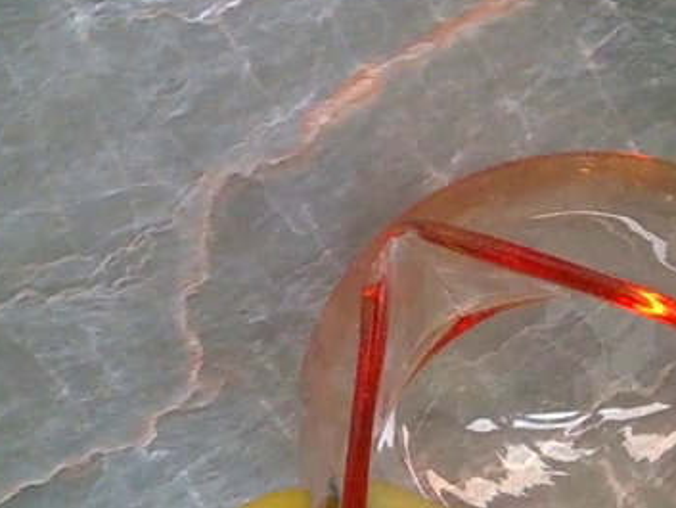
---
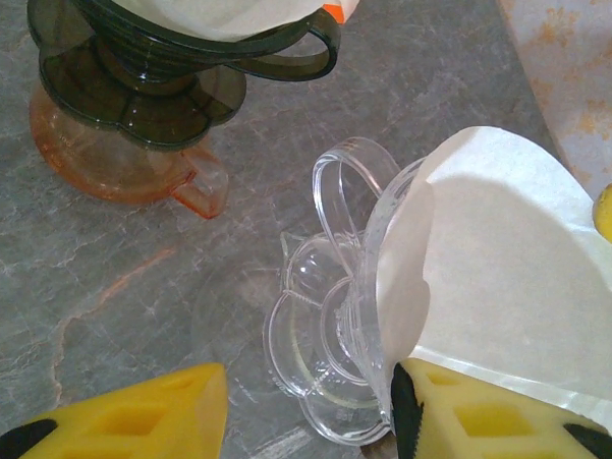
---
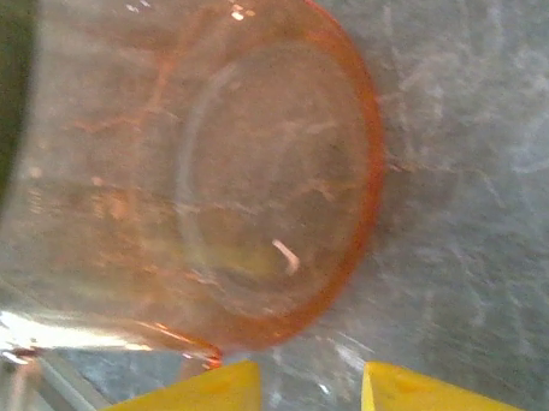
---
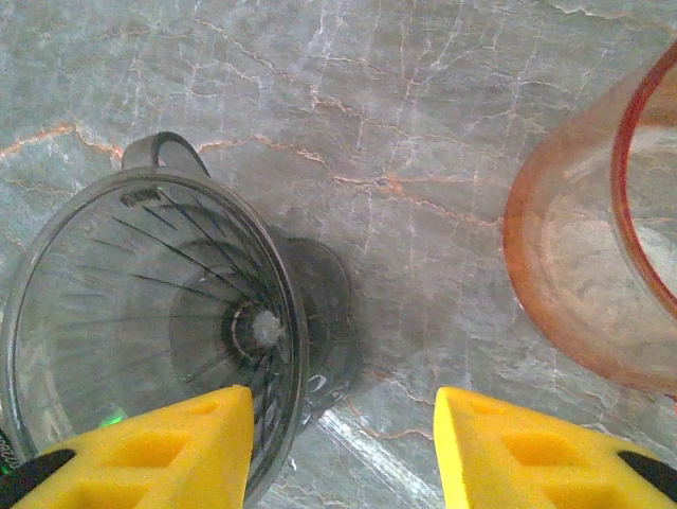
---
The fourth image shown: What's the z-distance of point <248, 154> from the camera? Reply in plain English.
The distance from the camera to point <248, 154> is 20.7 cm.
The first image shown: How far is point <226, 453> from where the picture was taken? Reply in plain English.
The estimated depth of point <226, 453> from the camera is 15.8 cm.
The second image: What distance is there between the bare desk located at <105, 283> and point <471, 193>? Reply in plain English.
As the crow flies, the bare desk located at <105, 283> to point <471, 193> is 20.8 cm.
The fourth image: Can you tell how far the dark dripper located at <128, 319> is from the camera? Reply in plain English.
The distance between the lens and the dark dripper located at <128, 319> is 15.7 cm.
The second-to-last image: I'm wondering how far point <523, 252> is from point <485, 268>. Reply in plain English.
Between point <485, 268> and point <523, 252>, the distance is 0.9 cm.
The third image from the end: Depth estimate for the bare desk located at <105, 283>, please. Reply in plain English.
In camera coordinates, the bare desk located at <105, 283> has a depth of 23.8 cm.
